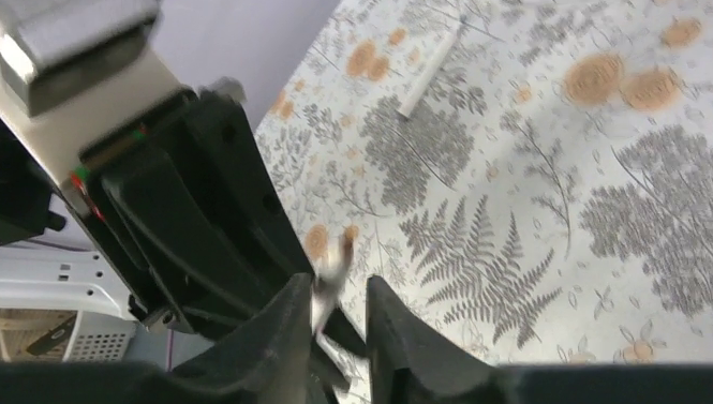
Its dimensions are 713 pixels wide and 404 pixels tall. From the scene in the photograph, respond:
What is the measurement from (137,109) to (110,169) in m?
0.027

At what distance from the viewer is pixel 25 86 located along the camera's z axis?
0.396 ft

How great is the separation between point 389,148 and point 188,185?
31.8cm

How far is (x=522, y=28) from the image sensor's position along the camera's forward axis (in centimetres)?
40.0

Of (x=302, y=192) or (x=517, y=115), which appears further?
(x=302, y=192)

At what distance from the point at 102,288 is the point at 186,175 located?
0.318 metres

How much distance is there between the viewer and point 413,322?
0.100 m

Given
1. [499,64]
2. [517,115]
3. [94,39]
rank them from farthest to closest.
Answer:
[499,64] → [517,115] → [94,39]

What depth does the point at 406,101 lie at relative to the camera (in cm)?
46.5

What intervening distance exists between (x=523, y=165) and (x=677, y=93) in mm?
103

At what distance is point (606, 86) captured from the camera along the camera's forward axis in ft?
1.092

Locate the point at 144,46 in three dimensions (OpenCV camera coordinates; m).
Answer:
(-0.067, -0.049, 0.147)

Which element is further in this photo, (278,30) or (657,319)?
(278,30)

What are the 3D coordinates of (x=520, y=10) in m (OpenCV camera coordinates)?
(0.139, -0.163, 0.407)

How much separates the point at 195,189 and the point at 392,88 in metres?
0.355

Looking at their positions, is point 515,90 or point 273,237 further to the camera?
point 515,90

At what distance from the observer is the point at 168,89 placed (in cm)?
17.4

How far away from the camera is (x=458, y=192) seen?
0.395m

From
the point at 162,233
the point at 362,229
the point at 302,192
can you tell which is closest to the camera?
the point at 162,233

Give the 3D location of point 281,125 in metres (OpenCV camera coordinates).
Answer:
(-0.104, -0.104, 0.642)

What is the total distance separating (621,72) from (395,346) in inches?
12.54

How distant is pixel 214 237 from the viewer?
171 mm

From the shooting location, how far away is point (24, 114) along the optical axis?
0.457 feet
